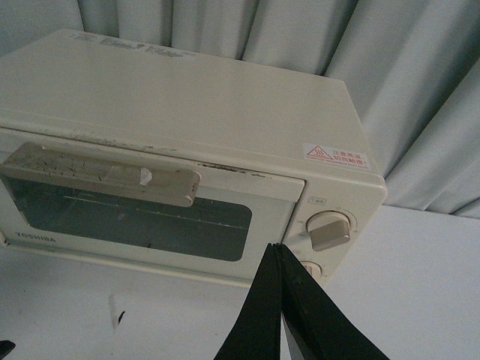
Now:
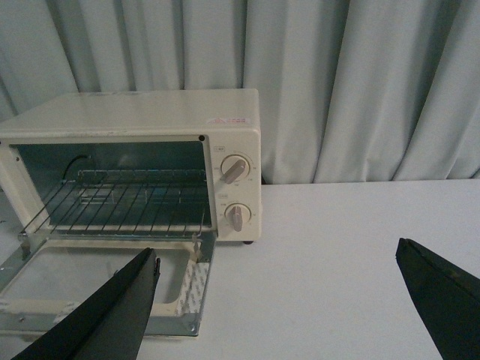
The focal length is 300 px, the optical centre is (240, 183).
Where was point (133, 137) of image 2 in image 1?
[186, 161]
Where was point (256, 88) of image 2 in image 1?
[345, 80]
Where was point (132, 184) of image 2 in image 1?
hidden
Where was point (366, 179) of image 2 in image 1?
[426, 208]
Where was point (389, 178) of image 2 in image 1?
[451, 211]
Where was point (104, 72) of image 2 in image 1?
[128, 8]
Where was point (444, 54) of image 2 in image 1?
out of view
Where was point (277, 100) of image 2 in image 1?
[367, 103]
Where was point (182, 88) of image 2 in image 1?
[240, 57]
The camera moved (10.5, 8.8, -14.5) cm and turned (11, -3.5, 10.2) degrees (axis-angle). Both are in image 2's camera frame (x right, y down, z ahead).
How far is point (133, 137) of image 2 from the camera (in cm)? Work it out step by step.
In image 1: (186, 161)
Lens distortion: small
With the camera's turn undone = (186, 161) rotated by (-11, 3.5, -10.2) degrees = (206, 227)
Parallax in y = 227 - 137 = 90 px
Pixels from centre = 227 - 183 = 44 px
Depth = (focal length * move down - pixels from centre * move ahead) / parallax = (300 * 8.8 - 44 * (-14.5)) / 90 = (2640 - (-638)) / 90 = 3278 / 90 = 36.4 cm
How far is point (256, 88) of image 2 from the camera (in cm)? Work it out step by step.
In image 1: (345, 80)
Lens distortion: small
With the camera's turn undone = (345, 80) rotated by (-11, 3.5, -10.2) degrees = (346, 122)
Parallax in x = 346 - 256 = 90 px
Pixels from centre = 346 - 240 = 106 px
Depth = (focal length * move right - pixels from centre * move ahead) / parallax = (300 * 10.5 - 106 * (-14.5)) / 90 = (3150 - (-1537)) / 90 = 4687 / 90 = 52.1 cm
